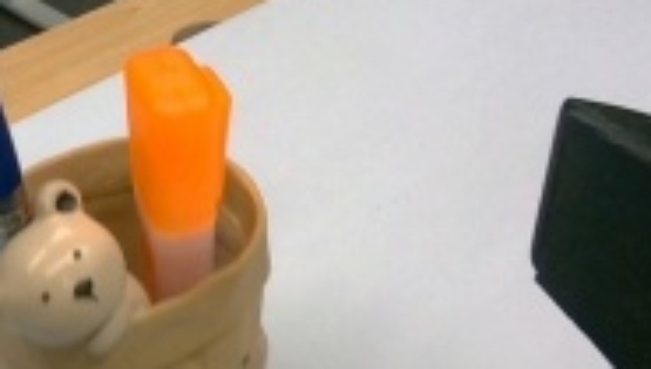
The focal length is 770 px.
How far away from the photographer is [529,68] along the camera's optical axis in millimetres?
414

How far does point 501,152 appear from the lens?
1.173ft

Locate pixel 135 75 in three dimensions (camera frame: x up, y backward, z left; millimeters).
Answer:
(23, -158, 40)

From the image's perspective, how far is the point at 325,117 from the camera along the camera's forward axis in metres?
0.370

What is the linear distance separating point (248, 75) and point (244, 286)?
221mm

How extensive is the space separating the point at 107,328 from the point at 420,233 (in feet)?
0.567

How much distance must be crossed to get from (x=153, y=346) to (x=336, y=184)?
0.169m

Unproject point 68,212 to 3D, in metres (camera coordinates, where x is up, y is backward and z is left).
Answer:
(-0.006, -0.156, 0.054)

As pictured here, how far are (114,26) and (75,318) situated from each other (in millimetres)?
350

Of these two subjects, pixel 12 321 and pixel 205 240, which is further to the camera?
pixel 205 240

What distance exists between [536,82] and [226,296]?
0.266m

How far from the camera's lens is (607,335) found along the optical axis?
101 millimetres

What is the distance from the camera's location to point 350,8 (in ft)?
1.492

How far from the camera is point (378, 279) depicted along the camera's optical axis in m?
0.290

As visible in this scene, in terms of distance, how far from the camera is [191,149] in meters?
0.157

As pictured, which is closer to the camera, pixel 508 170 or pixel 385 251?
pixel 385 251

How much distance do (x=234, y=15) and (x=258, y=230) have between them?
1.028ft

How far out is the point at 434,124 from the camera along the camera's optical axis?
370 millimetres

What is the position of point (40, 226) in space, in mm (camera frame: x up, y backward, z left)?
(-9, -149, 58)

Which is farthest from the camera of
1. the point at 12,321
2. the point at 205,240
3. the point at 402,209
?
the point at 402,209

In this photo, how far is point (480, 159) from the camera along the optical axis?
0.352 m

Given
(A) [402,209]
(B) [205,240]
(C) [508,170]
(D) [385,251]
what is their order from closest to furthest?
(B) [205,240]
(D) [385,251]
(A) [402,209]
(C) [508,170]

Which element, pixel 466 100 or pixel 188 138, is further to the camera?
pixel 466 100
